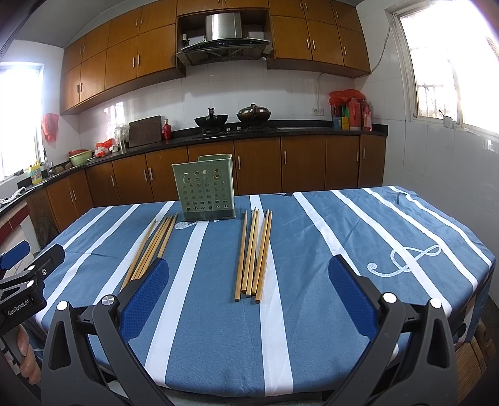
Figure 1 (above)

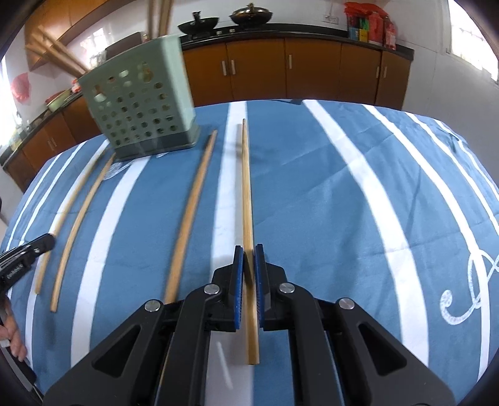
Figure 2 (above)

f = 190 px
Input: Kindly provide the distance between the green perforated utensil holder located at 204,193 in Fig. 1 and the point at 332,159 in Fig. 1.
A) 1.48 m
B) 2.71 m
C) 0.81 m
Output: A)
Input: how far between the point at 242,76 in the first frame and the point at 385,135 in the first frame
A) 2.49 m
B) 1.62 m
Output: B)
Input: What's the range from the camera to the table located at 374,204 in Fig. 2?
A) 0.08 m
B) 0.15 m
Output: B)
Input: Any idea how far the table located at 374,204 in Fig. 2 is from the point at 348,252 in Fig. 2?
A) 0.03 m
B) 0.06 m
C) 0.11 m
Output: B)
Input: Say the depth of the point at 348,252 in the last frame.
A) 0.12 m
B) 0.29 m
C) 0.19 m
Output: A)
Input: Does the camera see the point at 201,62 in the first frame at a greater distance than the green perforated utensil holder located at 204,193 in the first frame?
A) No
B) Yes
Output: B)
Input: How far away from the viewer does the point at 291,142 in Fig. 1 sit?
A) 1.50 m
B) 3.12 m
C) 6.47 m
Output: A)
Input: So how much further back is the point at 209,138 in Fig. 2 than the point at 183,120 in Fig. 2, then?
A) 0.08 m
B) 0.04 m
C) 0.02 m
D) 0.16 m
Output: B)
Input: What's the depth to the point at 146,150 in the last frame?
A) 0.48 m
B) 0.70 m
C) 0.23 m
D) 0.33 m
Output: C)
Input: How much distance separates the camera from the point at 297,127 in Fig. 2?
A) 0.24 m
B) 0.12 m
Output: A)
